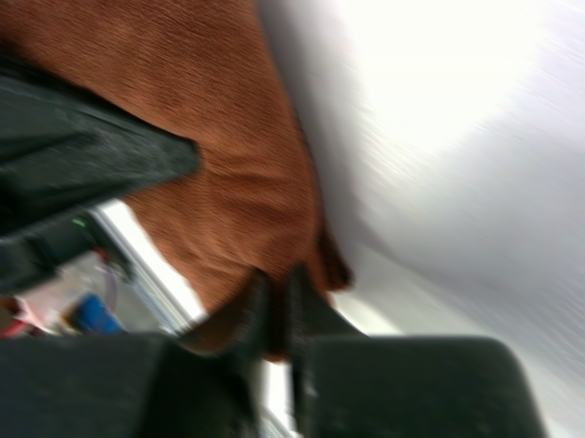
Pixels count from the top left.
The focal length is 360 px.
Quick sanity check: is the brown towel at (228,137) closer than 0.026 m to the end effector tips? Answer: no
